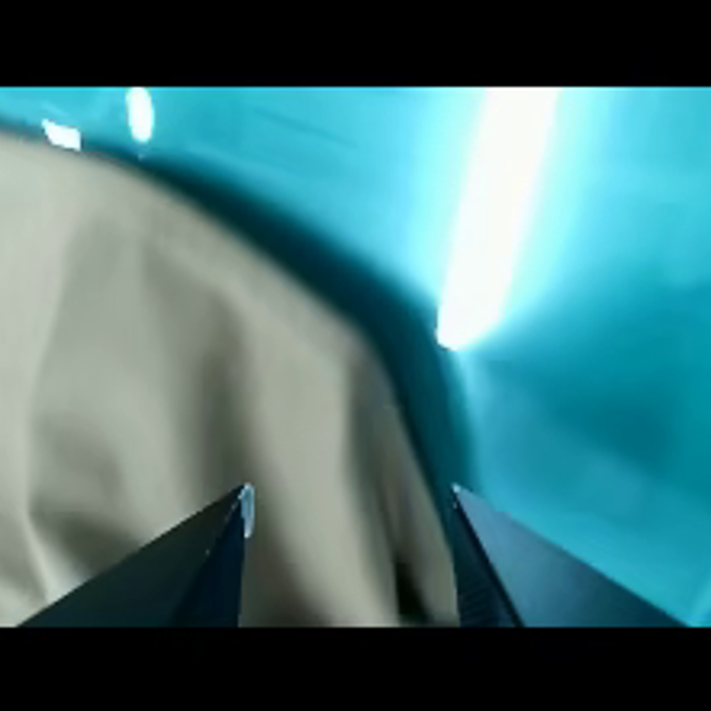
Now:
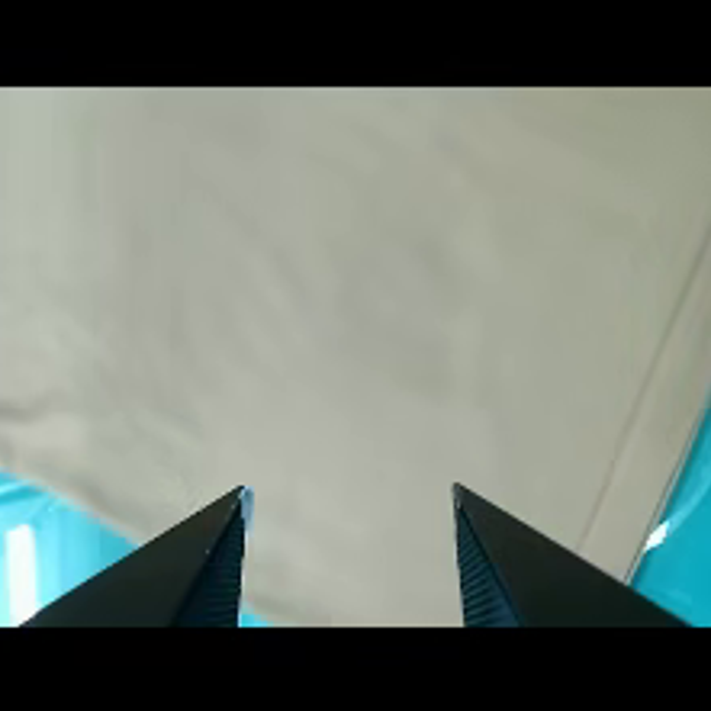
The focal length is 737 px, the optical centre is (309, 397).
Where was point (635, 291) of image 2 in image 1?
out of view
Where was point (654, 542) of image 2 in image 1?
out of view
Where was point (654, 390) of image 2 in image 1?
out of view
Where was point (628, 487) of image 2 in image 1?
out of view
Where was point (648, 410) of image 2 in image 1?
out of view
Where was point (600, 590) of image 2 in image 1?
on the gripper
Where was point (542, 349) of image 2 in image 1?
out of view
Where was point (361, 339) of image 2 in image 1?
hidden
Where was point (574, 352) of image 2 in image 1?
out of view
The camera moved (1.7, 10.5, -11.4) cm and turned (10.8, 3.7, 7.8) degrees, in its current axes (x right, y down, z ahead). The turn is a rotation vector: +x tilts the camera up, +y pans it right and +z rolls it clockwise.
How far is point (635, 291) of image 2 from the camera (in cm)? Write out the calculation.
In image 1: out of view, so can't triangulate
Depth by eye ≈ 25.9 cm
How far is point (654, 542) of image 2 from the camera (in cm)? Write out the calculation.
In image 1: out of view, so can't triangulate
Depth by eye ≈ 28.2 cm
